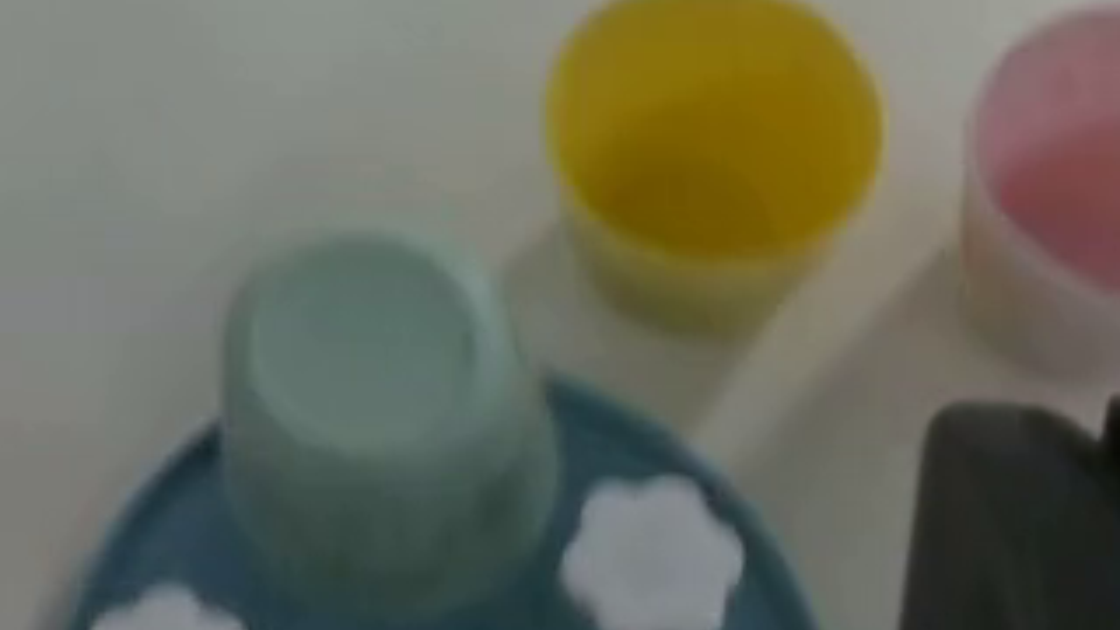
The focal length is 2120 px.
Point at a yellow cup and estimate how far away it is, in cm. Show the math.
Position in the image: (712, 117)
Edges: (590, 264), (814, 13)
Apparent span = √((814 − 590)² + (264 − 13)²) = 336 px
True span ≈ 8.2 cm
Depth = focal length × true span / apparent span = 2120 × 8.2 / 336 = 51.7 cm
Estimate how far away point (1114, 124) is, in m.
0.51
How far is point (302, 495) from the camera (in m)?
0.44
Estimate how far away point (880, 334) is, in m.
0.56
